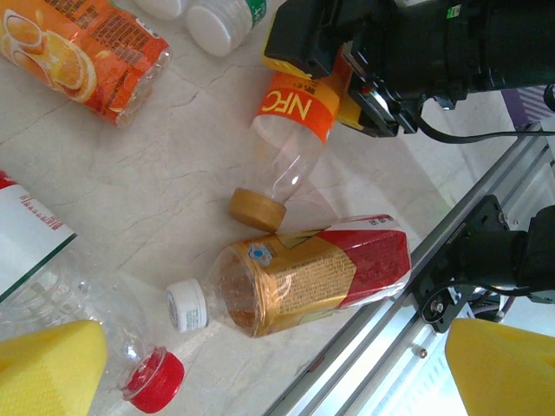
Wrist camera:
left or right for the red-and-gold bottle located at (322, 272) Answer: right
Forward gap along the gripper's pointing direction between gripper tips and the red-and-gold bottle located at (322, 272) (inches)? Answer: 4.5 in
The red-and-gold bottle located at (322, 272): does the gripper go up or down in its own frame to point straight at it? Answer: down
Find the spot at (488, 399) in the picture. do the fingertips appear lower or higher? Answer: higher
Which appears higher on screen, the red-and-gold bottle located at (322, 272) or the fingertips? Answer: the red-and-gold bottle located at (322, 272)
